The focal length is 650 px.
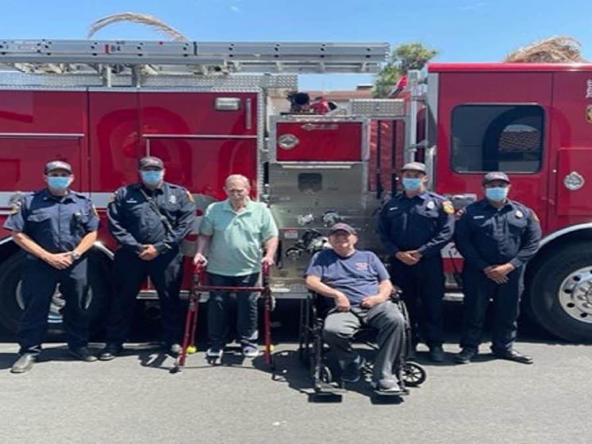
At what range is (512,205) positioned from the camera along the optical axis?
18.8ft

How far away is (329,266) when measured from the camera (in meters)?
5.33

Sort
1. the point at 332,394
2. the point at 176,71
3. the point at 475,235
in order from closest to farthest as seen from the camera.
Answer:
the point at 332,394
the point at 475,235
the point at 176,71

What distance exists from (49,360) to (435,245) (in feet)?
11.7

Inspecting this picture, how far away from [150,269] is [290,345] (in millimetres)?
1548

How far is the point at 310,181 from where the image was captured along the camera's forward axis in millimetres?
6259

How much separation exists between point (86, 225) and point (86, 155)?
31.8 inches

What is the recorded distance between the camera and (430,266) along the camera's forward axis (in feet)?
18.7

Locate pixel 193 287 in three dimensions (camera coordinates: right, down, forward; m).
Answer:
(-0.89, 0.57, 5.58)

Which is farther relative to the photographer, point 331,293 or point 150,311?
point 150,311

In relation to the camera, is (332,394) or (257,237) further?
(257,237)

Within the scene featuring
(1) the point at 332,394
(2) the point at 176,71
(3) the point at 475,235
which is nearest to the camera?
(1) the point at 332,394

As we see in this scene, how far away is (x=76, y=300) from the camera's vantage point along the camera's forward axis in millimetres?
5701

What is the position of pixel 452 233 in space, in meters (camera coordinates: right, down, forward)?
(1.38, 0.10, 5.68)

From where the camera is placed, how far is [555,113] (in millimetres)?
6048

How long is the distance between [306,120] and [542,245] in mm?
2524

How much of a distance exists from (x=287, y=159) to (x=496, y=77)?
2106 mm

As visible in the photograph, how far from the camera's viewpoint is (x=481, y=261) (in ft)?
18.5

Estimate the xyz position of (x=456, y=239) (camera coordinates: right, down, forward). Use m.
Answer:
(1.43, 0.16, 5.77)

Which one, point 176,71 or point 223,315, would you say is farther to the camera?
point 176,71

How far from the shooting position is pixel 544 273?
239 inches

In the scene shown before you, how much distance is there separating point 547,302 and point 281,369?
2619 millimetres

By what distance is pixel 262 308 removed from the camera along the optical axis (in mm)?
6983
